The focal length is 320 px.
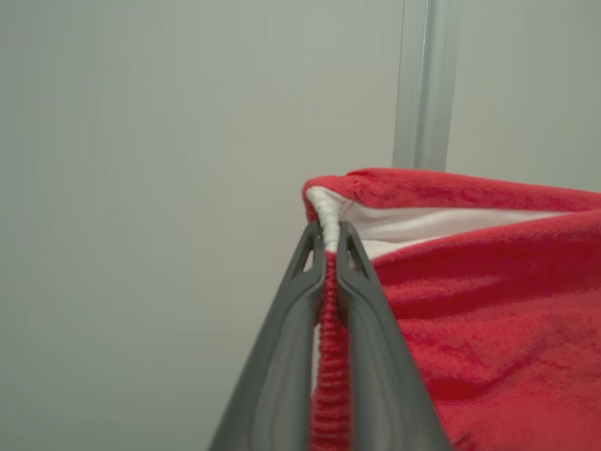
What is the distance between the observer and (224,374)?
37.0 cm

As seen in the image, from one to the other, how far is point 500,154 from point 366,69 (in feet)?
0.67

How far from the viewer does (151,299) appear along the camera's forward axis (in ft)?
1.10

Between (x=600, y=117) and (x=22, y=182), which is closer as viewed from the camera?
(x=22, y=182)

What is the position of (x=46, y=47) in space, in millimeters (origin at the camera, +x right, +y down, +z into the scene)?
(-225, -158, 276)

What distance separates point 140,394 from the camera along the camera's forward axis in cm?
35.7

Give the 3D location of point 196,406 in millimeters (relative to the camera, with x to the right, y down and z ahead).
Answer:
(-119, 208, 372)

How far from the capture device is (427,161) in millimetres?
363

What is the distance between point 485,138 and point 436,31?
0.14 m

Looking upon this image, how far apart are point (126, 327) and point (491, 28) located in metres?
0.52

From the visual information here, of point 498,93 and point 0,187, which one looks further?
point 498,93

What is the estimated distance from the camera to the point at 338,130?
33.9 centimetres

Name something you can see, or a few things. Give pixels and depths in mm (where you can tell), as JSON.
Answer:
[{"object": "garment", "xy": [549, 316]}, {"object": "plain pale wall panel", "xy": [94, 186], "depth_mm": 305}]

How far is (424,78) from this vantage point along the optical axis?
34.6 cm

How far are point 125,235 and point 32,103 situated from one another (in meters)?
0.14

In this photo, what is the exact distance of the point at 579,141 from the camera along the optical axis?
0.40 meters

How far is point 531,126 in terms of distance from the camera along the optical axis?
380 mm
